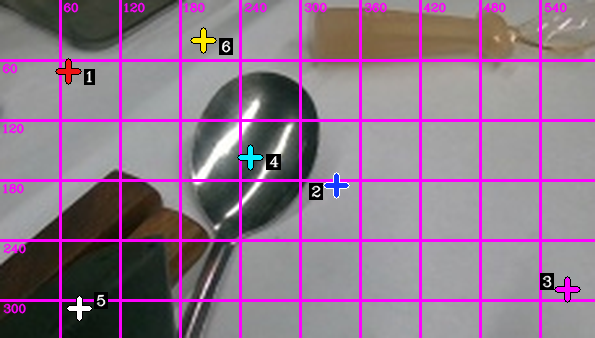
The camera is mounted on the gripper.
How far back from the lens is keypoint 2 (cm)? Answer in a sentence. Keypoint 2 sits 17.7 centimetres from the camera.
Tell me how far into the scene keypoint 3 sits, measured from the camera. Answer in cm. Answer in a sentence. The distance between the camera and keypoint 3 comes out to 15.1 centimetres.
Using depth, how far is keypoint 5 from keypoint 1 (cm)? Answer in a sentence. The straight-line distance between keypoint 5 and keypoint 1 is 15.8 centimetres.
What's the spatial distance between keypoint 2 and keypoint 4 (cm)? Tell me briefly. Straight-line distance, keypoint 2 to keypoint 4: 2.8 centimetres.
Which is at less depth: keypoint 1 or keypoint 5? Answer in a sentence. When keypoint 1 and keypoint 5 are compared by distance to the camera, the closer is keypoint 5.
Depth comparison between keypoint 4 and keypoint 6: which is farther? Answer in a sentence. Comparing keypoint 6 and keypoint 4, the more distant object is keypoint 6.
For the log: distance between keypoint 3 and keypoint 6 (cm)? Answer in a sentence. The distance separating keypoint 3 and keypoint 6 is roughly 15.8 centimetres.
